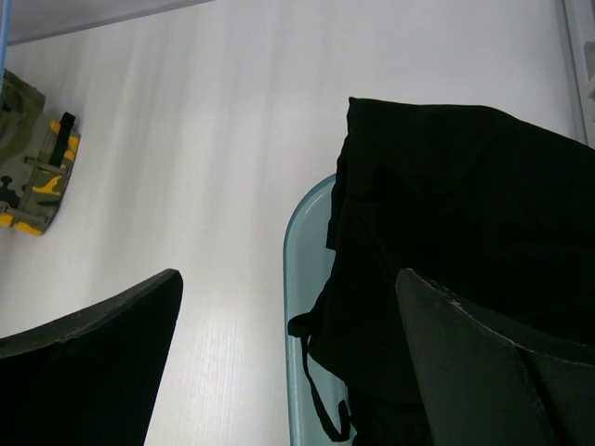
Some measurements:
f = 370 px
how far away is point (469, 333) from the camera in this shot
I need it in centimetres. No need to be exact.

approximately 9 cm

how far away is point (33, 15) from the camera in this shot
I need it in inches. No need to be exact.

approximately 27 in

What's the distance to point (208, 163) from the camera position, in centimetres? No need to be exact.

approximately 50 cm

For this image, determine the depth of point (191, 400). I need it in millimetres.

approximately 426 mm

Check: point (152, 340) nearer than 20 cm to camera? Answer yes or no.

yes

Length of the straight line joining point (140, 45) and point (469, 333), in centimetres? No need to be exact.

approximately 68 cm

